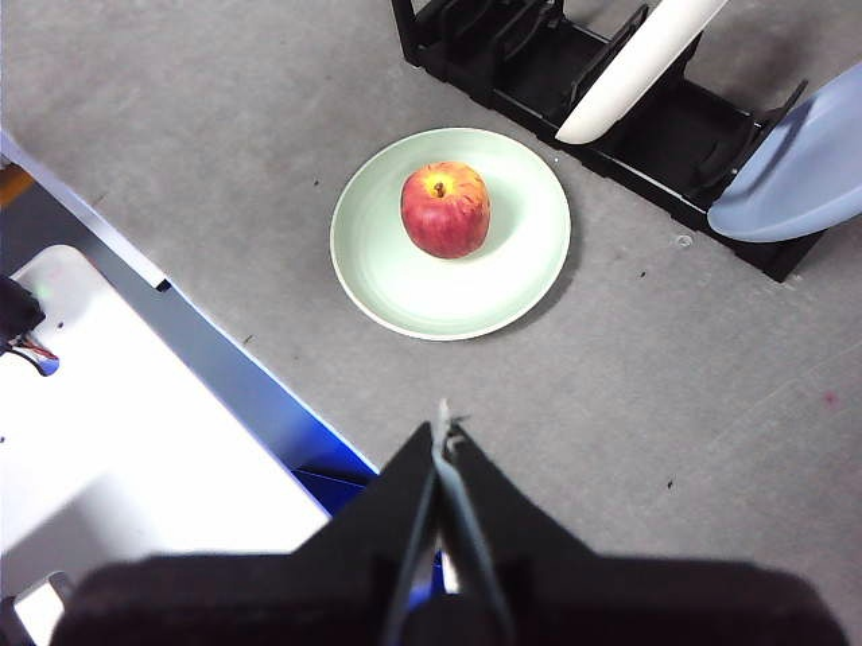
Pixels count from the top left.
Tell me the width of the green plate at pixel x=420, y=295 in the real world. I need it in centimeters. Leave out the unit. 19.7
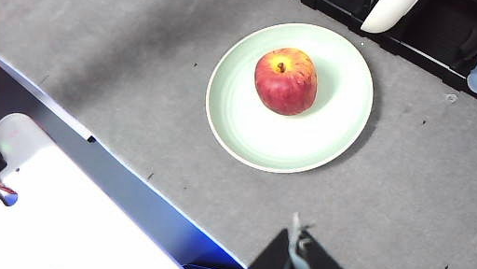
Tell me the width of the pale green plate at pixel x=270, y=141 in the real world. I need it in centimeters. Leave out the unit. 19.7
